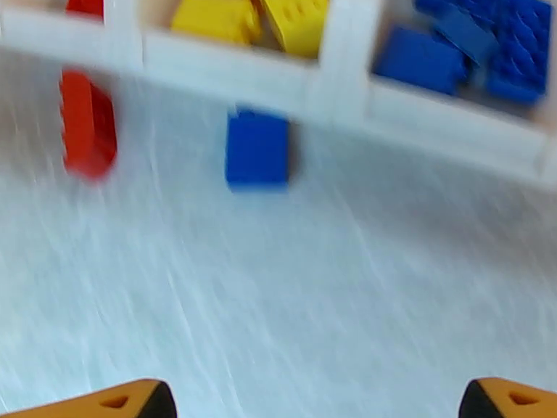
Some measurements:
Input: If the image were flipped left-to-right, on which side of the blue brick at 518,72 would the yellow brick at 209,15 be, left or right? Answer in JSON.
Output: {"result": "right"}
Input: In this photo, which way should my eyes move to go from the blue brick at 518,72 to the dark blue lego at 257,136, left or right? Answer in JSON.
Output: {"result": "left"}
